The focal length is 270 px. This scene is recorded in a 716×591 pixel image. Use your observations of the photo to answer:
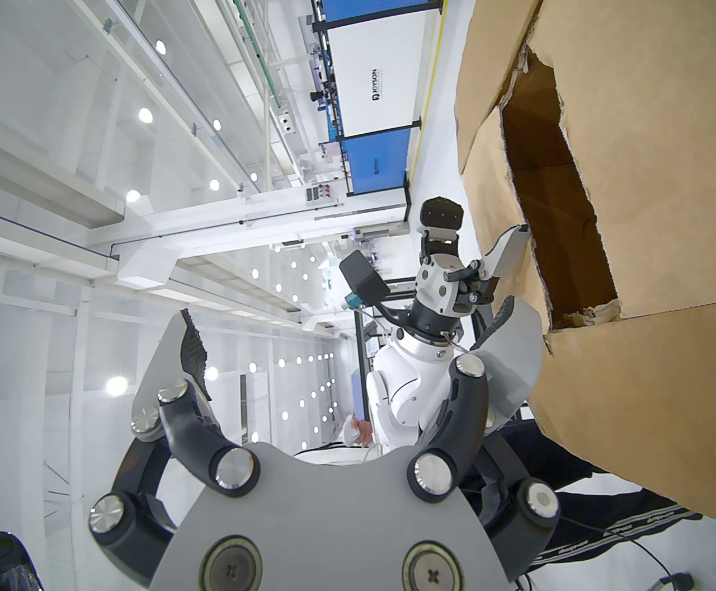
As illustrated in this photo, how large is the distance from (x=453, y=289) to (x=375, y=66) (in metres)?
3.41

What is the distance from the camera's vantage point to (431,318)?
32.7 centimetres

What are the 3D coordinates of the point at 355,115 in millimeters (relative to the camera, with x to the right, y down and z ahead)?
(147, -2227, 3337)

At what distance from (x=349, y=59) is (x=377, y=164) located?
1.79 metres

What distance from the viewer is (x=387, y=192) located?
5.17 meters

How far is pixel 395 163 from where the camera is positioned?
4313 millimetres

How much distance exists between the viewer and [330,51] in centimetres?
254.7

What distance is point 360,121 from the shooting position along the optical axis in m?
3.43

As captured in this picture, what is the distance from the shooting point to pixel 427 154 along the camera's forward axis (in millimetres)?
3333

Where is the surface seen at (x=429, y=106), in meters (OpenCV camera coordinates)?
(0.960, -2.074, 2.901)

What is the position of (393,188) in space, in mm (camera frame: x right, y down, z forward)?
(933, -1948, 5074)

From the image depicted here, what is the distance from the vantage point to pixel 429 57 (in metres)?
2.56

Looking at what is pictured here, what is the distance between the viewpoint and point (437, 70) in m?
2.45

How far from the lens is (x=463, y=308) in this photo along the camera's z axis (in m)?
0.31
